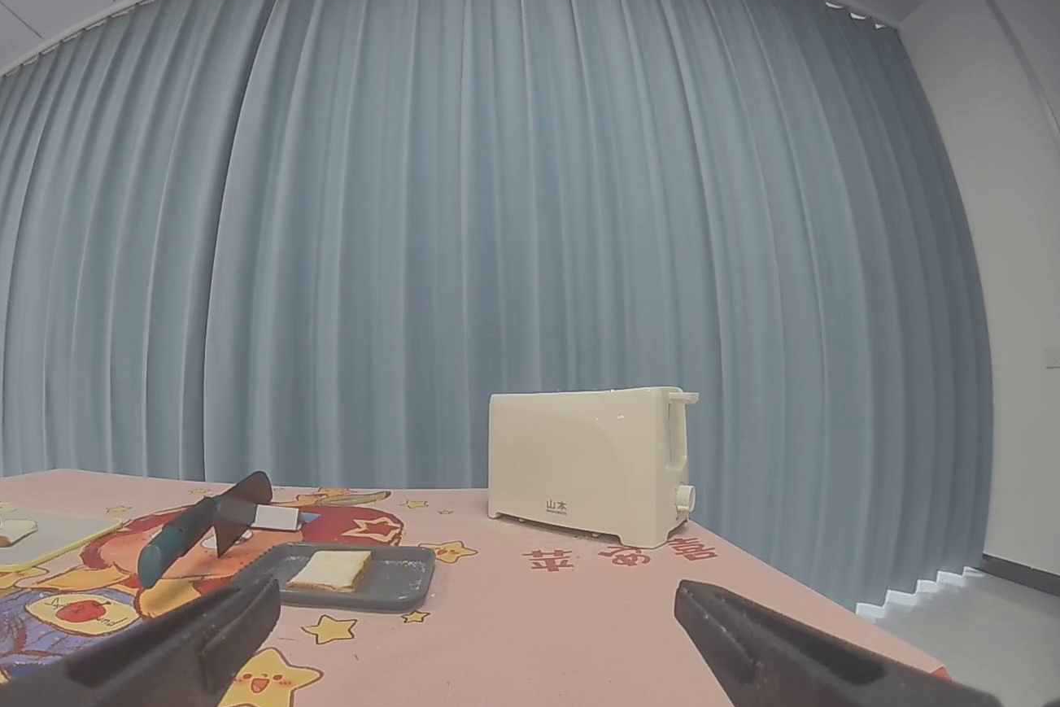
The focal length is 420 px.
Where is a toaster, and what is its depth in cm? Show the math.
Pixel: (597, 462)
Edges: (591, 531), (593, 391)
Size in the image = √((593 − 591)² + (531 − 391)²) = 140 px
True size ≈ 15.0 cm
Distance = focal length × true size / size in the image = 420 × 15.0 / 140 = 45.0 cm
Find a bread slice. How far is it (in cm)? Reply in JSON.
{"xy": [331, 570], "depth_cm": 32.5}
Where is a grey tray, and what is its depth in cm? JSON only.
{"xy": [396, 579], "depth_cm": 33.2}
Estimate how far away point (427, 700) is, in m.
0.186
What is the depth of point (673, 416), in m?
0.422
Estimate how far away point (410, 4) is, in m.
1.309
